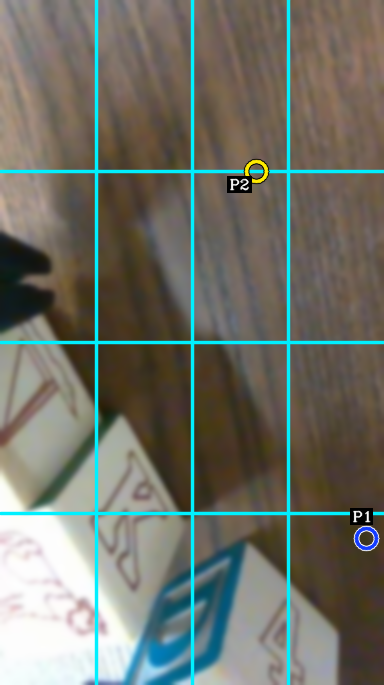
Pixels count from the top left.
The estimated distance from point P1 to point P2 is 7.9cm.
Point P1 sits 11.7cm from the camera.
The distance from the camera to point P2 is 9.1cm.
